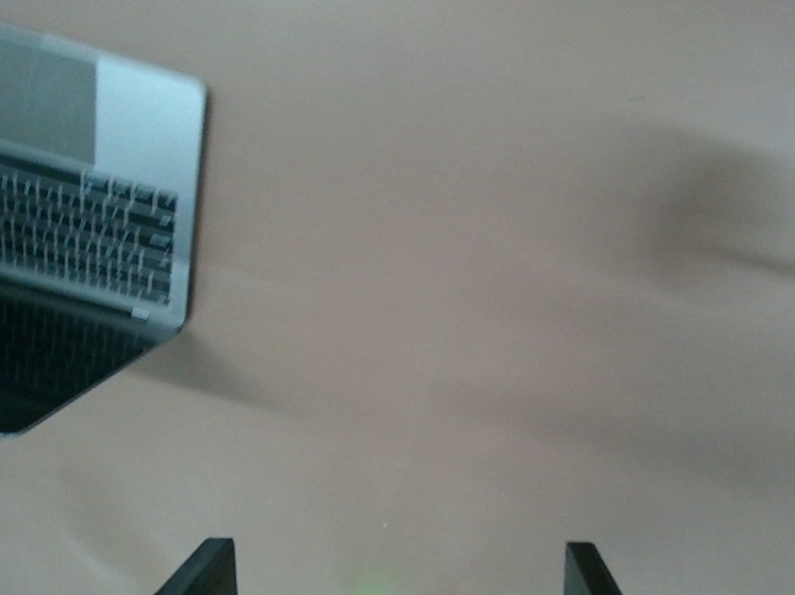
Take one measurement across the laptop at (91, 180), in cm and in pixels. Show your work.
True span ≈ 26.2 cm
Edges: (91, 49), (91, 387)
Span in the image = 387 − 49 = 338 px
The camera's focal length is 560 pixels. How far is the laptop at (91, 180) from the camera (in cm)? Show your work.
Distance = focal length × true span / span in the image = 560 × 26.2 / 338 = 43.4 cm
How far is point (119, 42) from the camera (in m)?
0.430
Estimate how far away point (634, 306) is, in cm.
48.9
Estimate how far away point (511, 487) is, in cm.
56.7
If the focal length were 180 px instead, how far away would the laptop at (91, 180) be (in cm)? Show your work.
Distance = focal length × true span / span in the image = 180 × 26.2 / 338 = 14.0 cm
